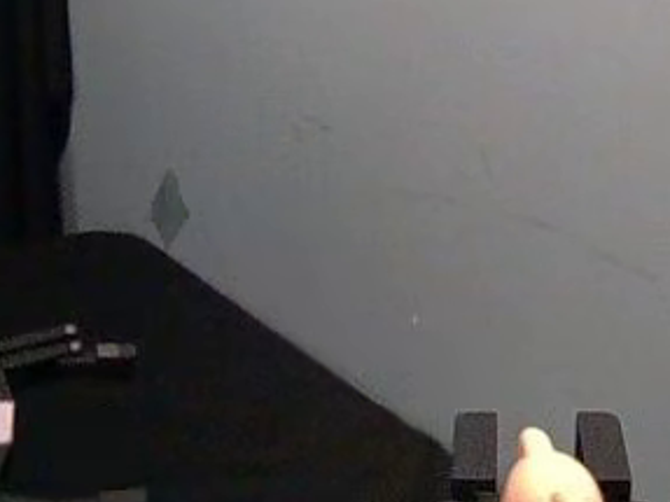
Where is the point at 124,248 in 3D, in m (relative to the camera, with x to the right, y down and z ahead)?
(-0.191, -0.005, 0.905)

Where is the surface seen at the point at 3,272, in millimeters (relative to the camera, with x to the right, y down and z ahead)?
(-279, 15, 852)

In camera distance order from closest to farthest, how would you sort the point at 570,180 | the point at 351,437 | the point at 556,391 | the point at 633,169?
the point at 633,169 → the point at 570,180 → the point at 556,391 → the point at 351,437

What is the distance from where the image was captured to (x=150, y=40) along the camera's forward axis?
85.0 cm

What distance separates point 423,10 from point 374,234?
0.540 ft

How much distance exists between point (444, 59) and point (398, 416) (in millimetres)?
256

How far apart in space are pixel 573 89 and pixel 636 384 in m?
0.164

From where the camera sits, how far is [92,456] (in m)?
0.619

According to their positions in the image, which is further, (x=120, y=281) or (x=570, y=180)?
(x=120, y=281)

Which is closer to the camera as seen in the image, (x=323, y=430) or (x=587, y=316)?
(x=587, y=316)

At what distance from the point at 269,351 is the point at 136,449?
0.144 metres

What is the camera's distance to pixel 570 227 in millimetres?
504

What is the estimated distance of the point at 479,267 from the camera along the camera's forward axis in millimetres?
571

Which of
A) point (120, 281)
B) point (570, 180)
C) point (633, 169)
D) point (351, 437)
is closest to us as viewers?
point (633, 169)

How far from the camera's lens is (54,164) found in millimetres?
1045

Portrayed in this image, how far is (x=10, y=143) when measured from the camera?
99.6 centimetres

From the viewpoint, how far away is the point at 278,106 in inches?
27.95

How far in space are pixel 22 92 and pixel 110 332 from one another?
1.130 ft

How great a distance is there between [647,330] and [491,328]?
0.118 meters

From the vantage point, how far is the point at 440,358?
0.618 m

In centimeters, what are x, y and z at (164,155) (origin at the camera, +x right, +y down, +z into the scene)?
(-15.2, -8.9, 87.0)

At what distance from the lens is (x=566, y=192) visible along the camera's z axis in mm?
501
